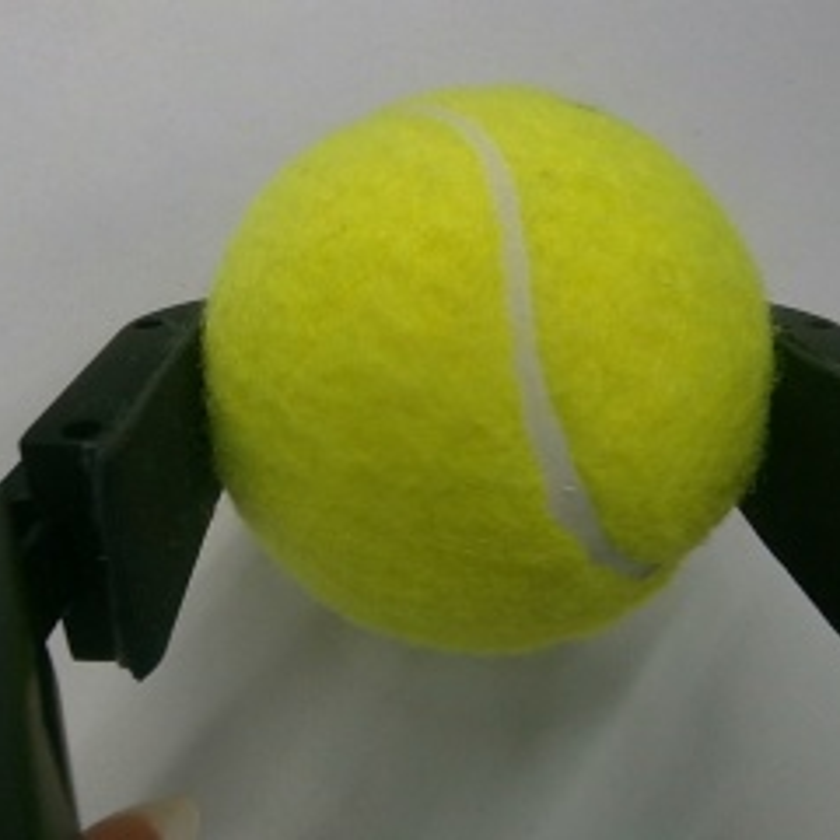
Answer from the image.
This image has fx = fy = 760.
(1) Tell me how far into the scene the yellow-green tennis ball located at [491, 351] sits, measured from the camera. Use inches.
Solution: 2.3
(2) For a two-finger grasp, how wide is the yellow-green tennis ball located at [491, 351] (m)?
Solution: 0.051
